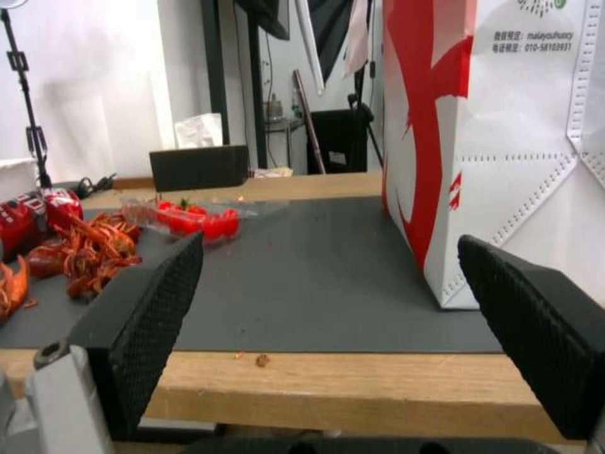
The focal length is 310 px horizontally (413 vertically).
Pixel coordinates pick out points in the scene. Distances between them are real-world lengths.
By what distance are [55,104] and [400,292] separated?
3.572 ft

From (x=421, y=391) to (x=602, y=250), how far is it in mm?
169

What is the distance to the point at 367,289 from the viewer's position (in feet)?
0.923

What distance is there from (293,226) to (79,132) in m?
0.835

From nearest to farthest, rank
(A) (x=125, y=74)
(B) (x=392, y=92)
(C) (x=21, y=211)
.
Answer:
(B) (x=392, y=92), (C) (x=21, y=211), (A) (x=125, y=74)

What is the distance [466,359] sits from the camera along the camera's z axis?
19.6 cm

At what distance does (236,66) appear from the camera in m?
1.140

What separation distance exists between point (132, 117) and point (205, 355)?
31.49 inches

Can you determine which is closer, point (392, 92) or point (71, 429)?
point (71, 429)

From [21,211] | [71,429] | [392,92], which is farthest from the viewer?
[21,211]

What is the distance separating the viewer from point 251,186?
77.5 centimetres

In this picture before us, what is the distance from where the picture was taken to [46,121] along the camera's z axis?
0.915 metres

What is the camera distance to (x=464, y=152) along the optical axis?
21.7cm

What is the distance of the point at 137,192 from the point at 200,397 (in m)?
0.718

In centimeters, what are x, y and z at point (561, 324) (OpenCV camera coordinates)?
(6.5, 1.8, 7.5)

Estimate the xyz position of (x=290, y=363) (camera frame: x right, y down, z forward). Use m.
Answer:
(-0.009, 0.070, 0.206)

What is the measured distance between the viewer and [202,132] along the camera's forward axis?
80.9 centimetres

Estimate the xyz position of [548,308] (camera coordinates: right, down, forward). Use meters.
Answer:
(0.065, 0.016, 0.080)

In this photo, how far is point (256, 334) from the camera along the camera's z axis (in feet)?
0.774

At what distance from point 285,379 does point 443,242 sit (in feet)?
0.475

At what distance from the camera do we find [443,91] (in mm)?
229

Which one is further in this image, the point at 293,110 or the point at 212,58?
the point at 293,110
